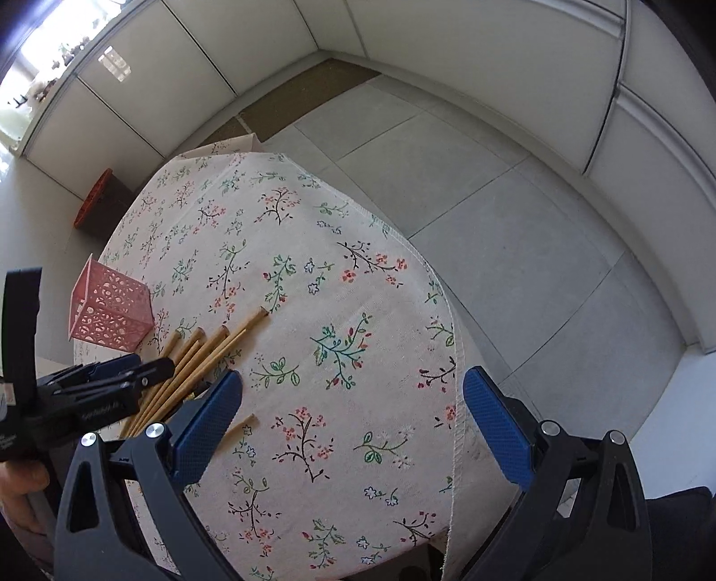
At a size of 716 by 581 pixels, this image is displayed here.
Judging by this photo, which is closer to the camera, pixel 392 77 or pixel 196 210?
pixel 196 210

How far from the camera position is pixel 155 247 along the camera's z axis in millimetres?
327

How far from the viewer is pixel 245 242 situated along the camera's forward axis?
25.7 cm

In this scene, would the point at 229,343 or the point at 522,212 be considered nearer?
the point at 229,343

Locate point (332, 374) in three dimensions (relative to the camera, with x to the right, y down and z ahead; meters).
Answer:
(-0.015, 0.055, 0.187)

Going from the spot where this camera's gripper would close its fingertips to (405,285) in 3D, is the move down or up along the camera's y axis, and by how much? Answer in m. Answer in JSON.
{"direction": "up", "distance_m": 0.044}

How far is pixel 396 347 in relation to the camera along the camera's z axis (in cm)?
17.9

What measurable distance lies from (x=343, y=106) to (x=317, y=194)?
0.642 meters

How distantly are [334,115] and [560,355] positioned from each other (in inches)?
32.71

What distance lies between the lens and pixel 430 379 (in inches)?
6.51

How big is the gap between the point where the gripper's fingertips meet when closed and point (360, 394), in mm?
56

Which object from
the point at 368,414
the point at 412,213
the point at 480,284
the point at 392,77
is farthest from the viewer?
the point at 392,77

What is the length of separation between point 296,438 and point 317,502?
5.3 cm

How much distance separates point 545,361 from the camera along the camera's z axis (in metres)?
0.354

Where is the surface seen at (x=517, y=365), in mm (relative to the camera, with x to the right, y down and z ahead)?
(258, 111, 370)

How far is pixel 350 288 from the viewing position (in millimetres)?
203

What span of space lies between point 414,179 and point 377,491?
551 millimetres

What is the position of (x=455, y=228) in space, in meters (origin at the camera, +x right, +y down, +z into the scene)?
(0.188, -0.124, 0.475)

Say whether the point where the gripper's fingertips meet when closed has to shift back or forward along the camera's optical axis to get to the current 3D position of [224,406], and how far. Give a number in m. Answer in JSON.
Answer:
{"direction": "back", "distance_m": 0.039}

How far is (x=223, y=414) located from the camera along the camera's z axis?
0.089m

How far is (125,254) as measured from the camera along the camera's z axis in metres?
0.353

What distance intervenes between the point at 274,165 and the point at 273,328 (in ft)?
0.713

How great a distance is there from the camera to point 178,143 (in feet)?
2.833

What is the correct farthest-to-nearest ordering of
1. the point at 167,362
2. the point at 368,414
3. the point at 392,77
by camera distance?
the point at 392,77 → the point at 167,362 → the point at 368,414

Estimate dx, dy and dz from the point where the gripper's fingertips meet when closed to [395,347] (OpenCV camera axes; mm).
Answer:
(27, -2, 51)

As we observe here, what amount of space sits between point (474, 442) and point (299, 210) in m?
0.238
